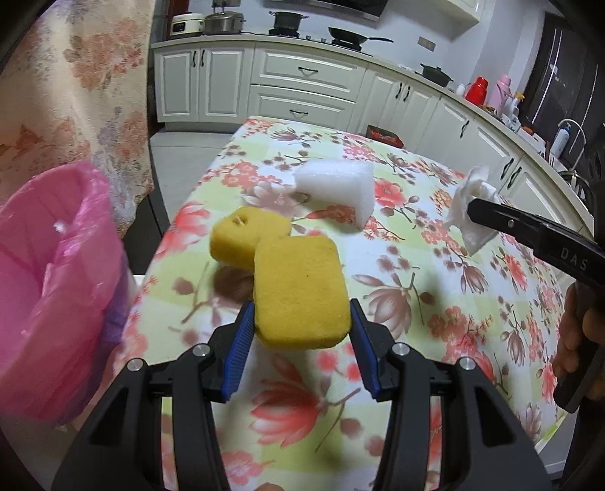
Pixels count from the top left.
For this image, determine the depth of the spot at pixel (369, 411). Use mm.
138 mm.
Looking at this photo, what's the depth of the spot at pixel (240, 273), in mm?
194 mm.
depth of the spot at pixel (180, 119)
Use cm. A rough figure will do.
Around 142 cm.
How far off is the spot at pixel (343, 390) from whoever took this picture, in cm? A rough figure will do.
It's roughly 15 cm from the lens.
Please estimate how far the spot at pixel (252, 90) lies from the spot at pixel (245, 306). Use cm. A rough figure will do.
The distance is about 163 cm.
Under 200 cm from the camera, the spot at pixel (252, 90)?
yes
